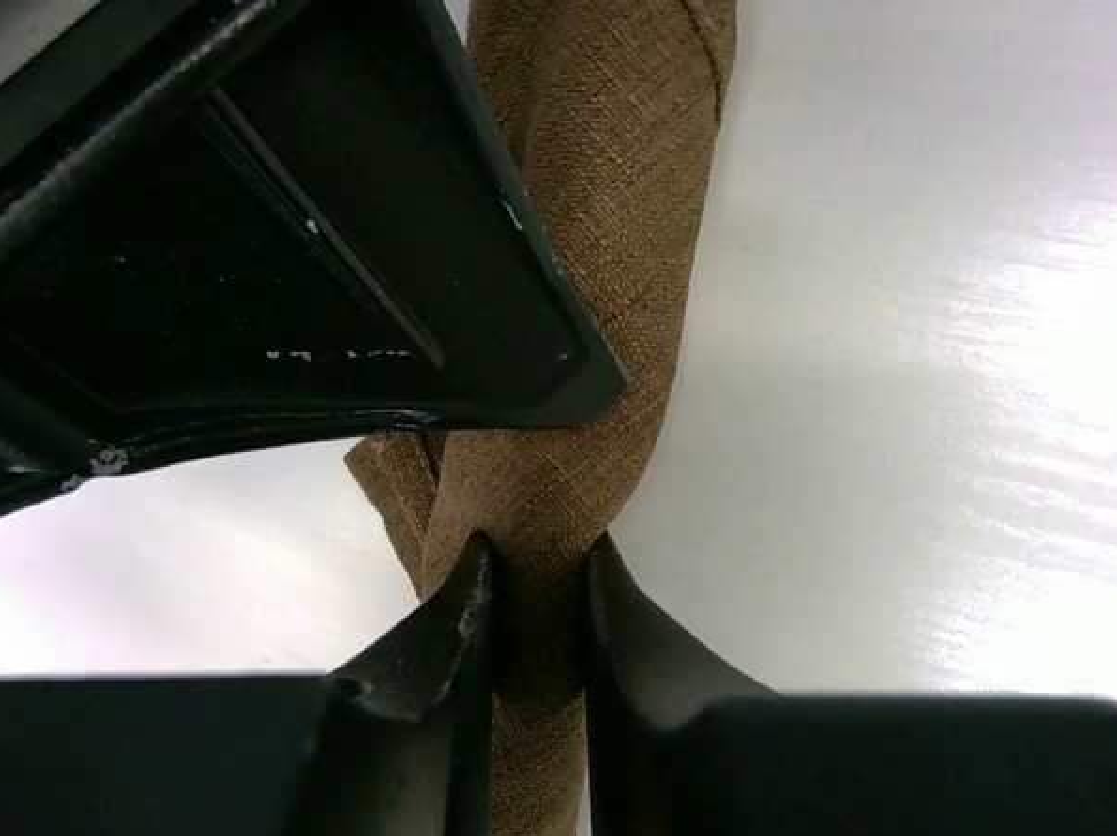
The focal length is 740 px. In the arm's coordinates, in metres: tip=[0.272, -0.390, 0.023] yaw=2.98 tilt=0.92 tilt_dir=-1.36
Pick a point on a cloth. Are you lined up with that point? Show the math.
Cloth: pixel (605, 89)
Where the gripper would land, going straight down: (563, 538)
Error right in the picture: about 0.021 m
Error up in the picture: about 0.080 m
Picture right, in the arm's axes = (cos(yaw), sin(yaw)) = (cos(2.98), sin(2.98)) = (-0.987, 0.161)
Picture up, in the arm's axes = (-sin(yaw), cos(yaw)) = (-0.161, -0.987)
Move = error right * picture right + error up * picture up = 0.021 * (-0.987, 0.161) + 0.080 * (-0.161, -0.987) = (-0.034, -0.076) m
Goal = tip + move = (0.272, -0.390) + (-0.034, -0.076) = (0.238, -0.466) m
Length of the move = sqrt((-0.034)^2 + (-0.076)^2) = 0.083 m
Lined up (within 0.02 m)? 0.083 >= 0.02, so no
